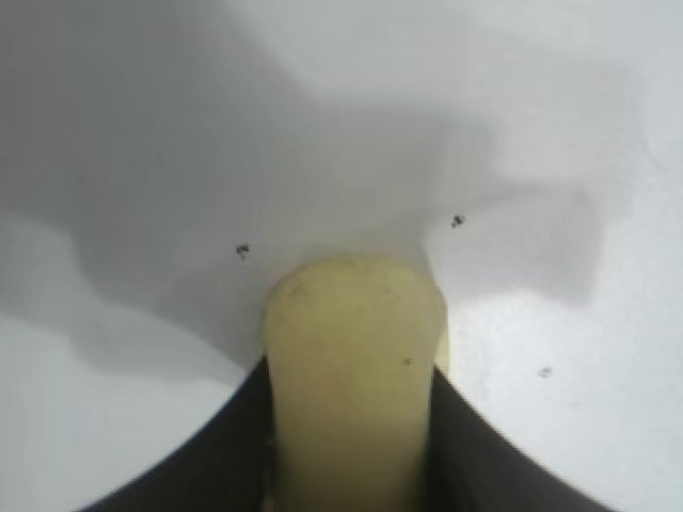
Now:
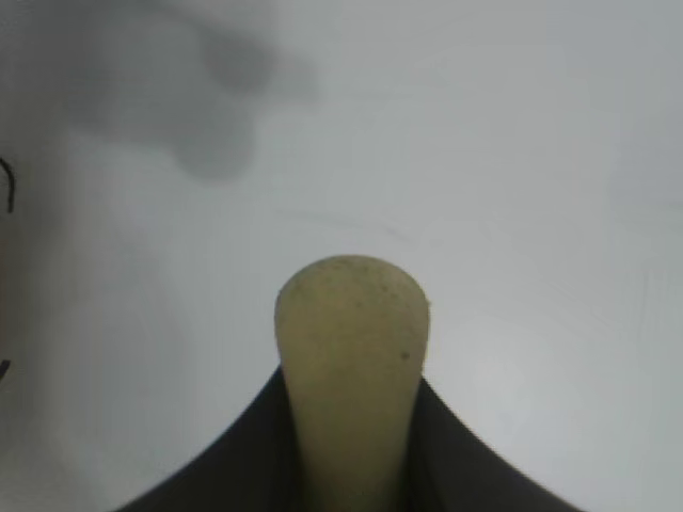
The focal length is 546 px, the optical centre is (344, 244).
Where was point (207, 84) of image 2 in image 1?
out of view
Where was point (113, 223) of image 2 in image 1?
out of view
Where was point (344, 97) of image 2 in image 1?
out of view
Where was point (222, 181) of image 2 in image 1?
out of view
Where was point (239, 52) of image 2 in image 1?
out of view
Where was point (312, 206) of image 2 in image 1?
out of view
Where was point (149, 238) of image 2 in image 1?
out of view
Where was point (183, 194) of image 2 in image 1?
out of view
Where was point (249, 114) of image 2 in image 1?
out of view
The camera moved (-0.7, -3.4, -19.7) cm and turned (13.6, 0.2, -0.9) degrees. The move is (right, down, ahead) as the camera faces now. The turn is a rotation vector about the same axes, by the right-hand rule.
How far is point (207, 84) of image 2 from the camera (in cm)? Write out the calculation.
Same point in image 1: out of view, so can't triangulate
Depth by eye ≈ 31.3 cm
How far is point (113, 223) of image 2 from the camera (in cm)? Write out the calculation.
Same point in image 1: out of view, so can't triangulate
Depth by eye ≈ 31.4 cm
